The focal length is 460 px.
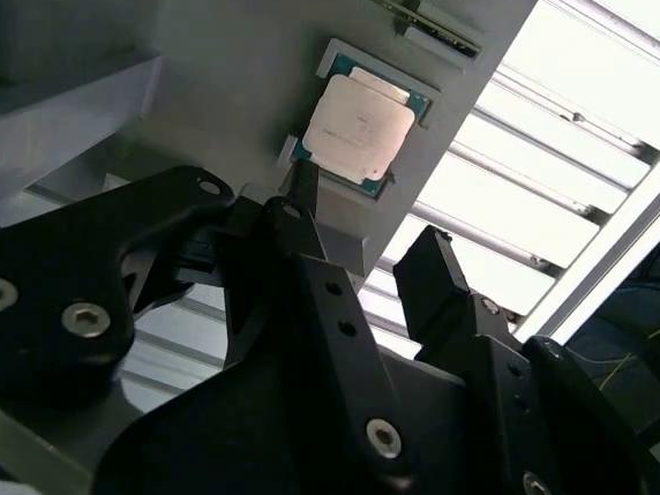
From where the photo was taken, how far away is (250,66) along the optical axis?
8.28 inches

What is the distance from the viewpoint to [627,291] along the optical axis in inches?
48.02

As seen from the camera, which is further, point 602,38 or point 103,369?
point 602,38

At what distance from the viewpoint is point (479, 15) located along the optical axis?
196mm

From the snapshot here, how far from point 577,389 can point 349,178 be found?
0.479 ft

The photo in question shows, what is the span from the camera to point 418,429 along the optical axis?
74 millimetres

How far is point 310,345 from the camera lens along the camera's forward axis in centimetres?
7.4

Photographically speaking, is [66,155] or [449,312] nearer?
[449,312]

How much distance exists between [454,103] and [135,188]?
0.167m

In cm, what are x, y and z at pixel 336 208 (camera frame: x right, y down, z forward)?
(0.3, -2.1, 24.5)

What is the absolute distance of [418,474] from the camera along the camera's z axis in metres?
0.061

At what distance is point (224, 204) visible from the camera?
10.7 centimetres

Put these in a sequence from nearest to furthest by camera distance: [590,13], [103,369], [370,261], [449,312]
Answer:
[103,369] → [449,312] → [590,13] → [370,261]

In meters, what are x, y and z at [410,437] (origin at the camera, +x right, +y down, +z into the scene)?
(0.011, 0.027, 0.064)

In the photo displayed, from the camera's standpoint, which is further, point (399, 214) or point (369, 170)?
point (399, 214)

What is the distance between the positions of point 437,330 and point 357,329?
0.053 m

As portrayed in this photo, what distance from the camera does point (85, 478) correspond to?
0.180 feet

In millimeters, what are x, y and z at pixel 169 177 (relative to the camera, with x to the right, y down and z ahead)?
(-36, -16, 103)

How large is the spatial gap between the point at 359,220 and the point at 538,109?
106 millimetres

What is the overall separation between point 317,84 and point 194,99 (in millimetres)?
60

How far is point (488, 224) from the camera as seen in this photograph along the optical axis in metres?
0.255

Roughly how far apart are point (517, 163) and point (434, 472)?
0.672ft

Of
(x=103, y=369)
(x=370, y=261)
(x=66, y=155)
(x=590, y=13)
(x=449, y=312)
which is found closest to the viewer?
(x=103, y=369)
